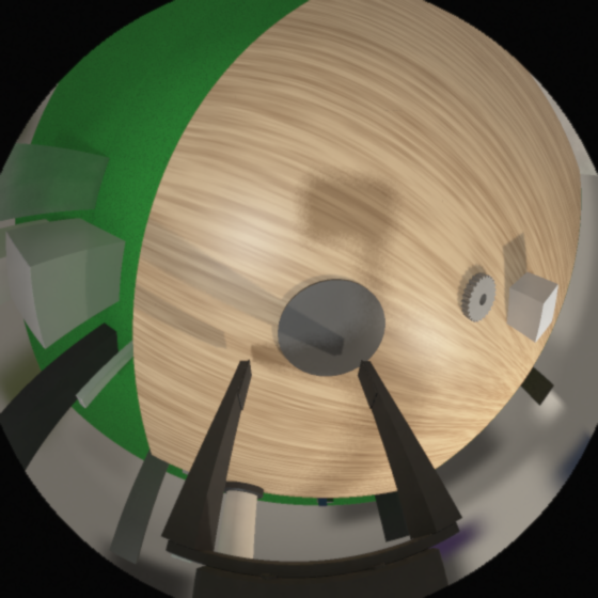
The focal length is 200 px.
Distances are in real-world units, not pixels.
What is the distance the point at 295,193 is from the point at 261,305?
0.082 metres

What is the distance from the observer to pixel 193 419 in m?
0.193

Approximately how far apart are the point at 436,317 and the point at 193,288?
0.680 ft

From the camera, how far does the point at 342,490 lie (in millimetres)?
308

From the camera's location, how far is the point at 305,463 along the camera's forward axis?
0.773 feet

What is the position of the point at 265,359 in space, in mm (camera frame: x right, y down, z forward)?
(-28, 50, 161)

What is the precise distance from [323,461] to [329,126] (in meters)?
0.390

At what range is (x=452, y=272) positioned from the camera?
0.457ft

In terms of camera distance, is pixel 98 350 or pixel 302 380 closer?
pixel 302 380

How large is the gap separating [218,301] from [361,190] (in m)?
0.130

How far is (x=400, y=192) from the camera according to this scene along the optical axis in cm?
11.8

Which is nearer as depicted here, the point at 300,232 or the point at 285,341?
the point at 300,232

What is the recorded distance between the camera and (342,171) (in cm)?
11.4

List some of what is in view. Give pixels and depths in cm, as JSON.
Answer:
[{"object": "gear", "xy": [474, 294], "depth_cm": 13.5}, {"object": "cube", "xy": [521, 304], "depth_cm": 13.1}, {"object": "coaster", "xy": [331, 327], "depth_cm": 14.8}]

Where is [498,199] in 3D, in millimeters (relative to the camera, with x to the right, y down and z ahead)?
(202, -101, 113)

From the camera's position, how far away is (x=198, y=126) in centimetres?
9.6

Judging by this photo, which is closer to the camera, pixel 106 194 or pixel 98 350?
pixel 106 194

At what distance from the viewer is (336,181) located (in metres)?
0.116
